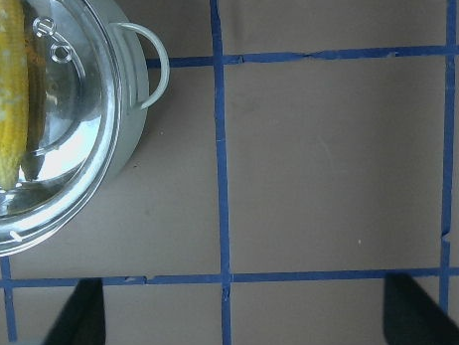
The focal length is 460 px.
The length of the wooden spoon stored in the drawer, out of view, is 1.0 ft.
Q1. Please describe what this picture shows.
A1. A shiny metal pot containing a long yellow object sits at the upper left of a brown surface marked with a grid of blue lines, with dark, blurry gripper fingers at the bottom corners.

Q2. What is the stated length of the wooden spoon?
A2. 1.0 ft

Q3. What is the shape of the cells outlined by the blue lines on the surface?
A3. Square or nearly square

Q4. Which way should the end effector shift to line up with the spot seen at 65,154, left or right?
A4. left

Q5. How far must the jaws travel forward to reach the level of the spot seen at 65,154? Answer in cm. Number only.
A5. 28.1

